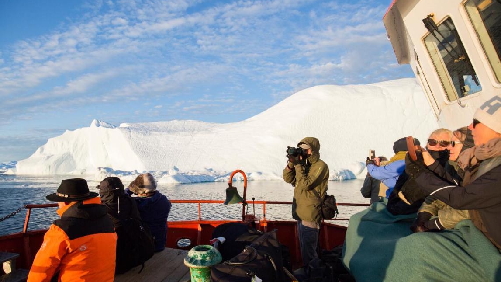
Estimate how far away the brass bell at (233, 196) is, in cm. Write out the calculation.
Edges: (224, 201), (243, 201)
Real size ≈ 21.4 cm
Apparent size = 243 - 224 = 19 px
Focal length ≈ 280 px
Distance from the camera = focal length × real size / apparent size = 280 × 21.4 / 19 = 315.4 cm
